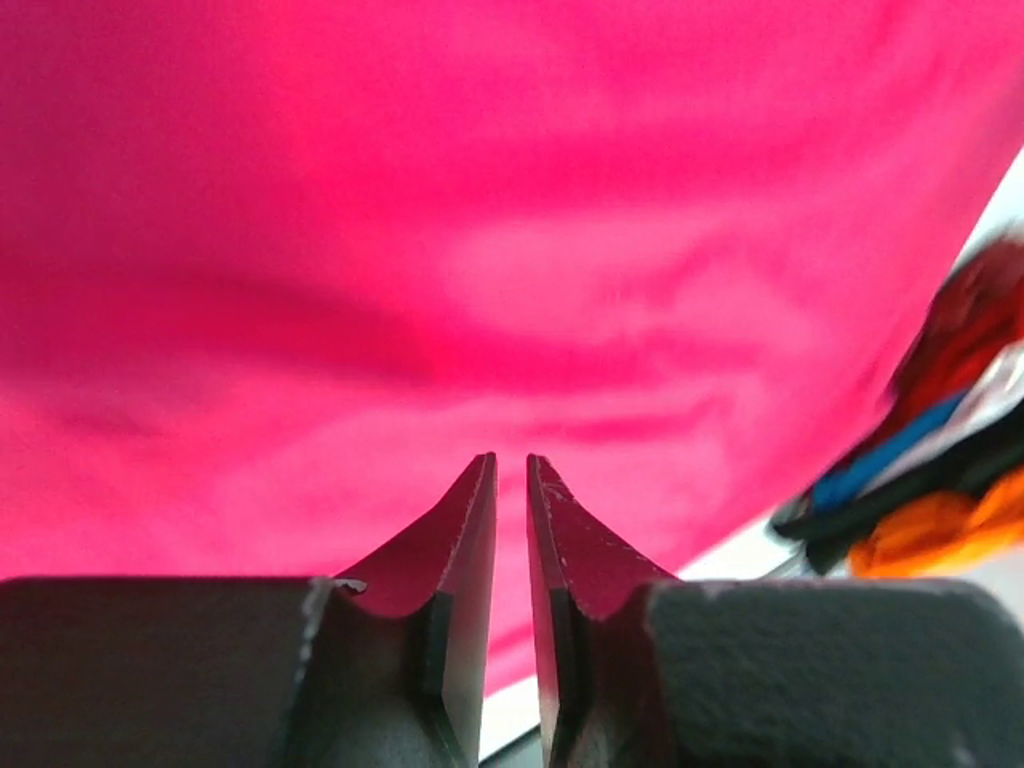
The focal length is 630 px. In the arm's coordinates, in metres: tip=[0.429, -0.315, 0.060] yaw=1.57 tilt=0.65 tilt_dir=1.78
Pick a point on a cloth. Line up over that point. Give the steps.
Cloth: pixel (332, 248)
Spot straight below the gripper: (424, 379)
Error right in the image ≈ -0.017 m
Error up in the image ≈ 0.046 m
Image right, in the arm's axes = (cos(yaw), sin(yaw)) = (cos(1.57), sin(1.57)) = (0.001, 1.000)
Image up, in the arm's axes = (-sin(yaw), cos(yaw)) = (-1.000, 0.001)
Move = error right × image right + error up × image up = -0.017 × (0.001, 1.000) + 0.046 × (-1.000, 0.001) = (-0.046, -0.017) m
Goal = tip + move = (0.429, -0.315) + (-0.046, -0.017) = (0.383, -0.332) m
Length of the move = √((-0.046)² + (-0.017)²) = 0.049 m
Lined up before the move (within 0.02 m)? 0.049 ≥ 0.02, so no
